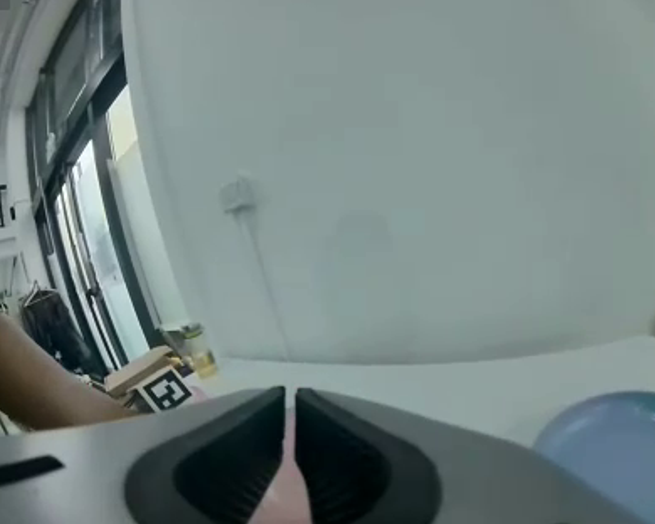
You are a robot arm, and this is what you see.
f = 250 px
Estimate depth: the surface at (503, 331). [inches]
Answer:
about 20.3 inches
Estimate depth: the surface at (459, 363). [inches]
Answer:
about 18.6 inches
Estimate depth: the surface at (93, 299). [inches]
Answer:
about 65.9 inches
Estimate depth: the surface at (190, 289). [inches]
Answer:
about 31.1 inches
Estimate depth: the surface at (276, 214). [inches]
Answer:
about 25.5 inches
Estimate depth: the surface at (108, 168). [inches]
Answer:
about 52.6 inches
